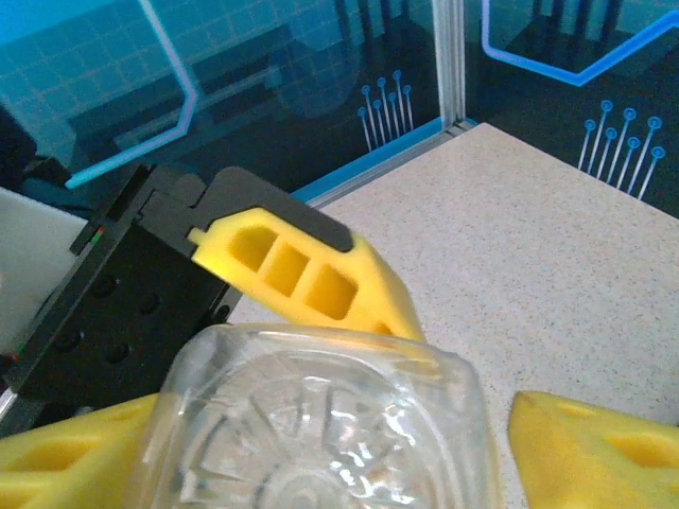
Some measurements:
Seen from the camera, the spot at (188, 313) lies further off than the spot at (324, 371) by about 0.06m.
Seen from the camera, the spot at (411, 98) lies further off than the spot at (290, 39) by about 0.18m.
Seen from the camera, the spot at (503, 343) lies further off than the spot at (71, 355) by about 0.43m.
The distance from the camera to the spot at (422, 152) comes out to 0.88m.
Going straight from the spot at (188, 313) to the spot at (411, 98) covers 0.85m.
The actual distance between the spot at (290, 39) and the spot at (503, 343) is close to 0.59m.
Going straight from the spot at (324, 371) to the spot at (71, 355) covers 0.08m.
